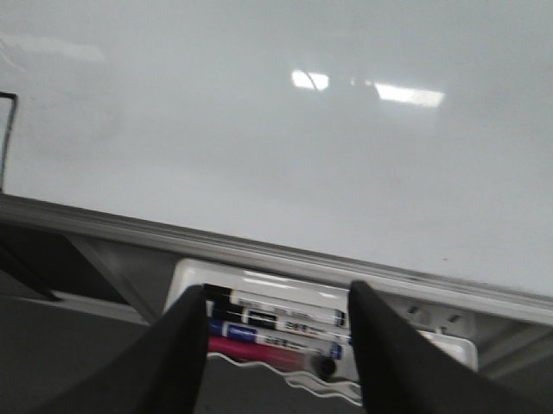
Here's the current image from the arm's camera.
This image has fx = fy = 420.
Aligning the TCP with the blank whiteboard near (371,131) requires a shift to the right.
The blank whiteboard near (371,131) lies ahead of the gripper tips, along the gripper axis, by 14.3cm.
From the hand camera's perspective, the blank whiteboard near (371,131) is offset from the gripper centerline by 2.1cm up.
